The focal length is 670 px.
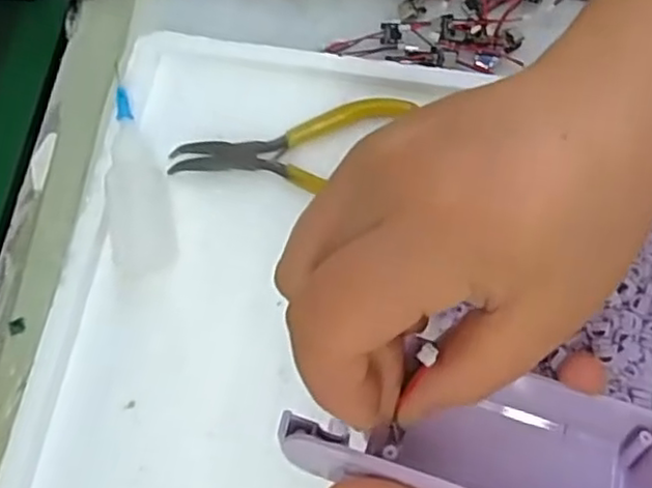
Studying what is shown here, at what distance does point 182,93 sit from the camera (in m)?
0.337

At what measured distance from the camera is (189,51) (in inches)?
13.40

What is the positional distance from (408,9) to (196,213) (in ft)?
0.505

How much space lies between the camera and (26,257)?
0.354 metres

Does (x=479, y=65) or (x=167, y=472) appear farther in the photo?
(x=479, y=65)

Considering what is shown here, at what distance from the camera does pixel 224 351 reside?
310mm

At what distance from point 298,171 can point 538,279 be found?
6.96 inches

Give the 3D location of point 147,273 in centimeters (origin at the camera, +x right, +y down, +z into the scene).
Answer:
(-7.8, 1.2, 32.1)

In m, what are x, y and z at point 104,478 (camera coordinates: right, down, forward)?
(-0.090, 0.097, 0.308)

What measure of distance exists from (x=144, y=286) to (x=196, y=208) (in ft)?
0.136

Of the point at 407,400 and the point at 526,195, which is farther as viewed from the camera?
the point at 407,400

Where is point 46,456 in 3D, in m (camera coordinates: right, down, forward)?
(-0.116, 0.089, 0.313)

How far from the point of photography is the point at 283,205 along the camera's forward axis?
0.317m

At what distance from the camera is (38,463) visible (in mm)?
313

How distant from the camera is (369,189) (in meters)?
0.163

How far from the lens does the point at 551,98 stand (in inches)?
6.79

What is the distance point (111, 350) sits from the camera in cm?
31.8

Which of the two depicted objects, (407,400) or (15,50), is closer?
(407,400)

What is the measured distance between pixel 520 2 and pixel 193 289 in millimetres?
220

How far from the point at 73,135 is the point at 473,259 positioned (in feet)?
0.921

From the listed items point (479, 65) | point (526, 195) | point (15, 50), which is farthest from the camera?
point (15, 50)

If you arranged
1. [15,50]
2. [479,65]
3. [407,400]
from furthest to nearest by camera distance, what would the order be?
[15,50], [479,65], [407,400]

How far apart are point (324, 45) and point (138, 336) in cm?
17.0
